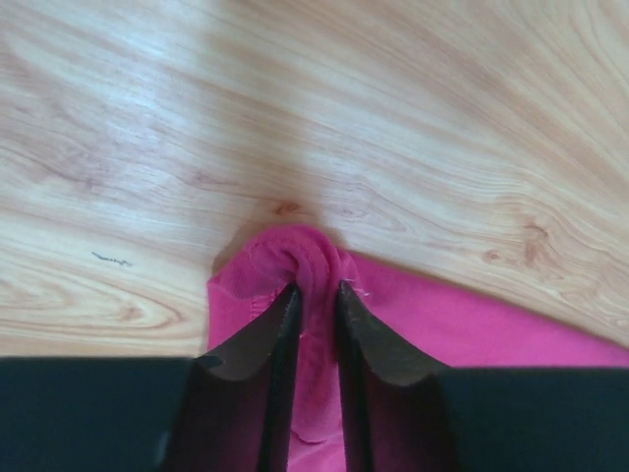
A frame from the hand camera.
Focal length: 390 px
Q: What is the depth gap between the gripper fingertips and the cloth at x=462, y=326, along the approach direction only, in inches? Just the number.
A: 0.4
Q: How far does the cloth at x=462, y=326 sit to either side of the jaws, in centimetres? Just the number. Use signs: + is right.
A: +7.2
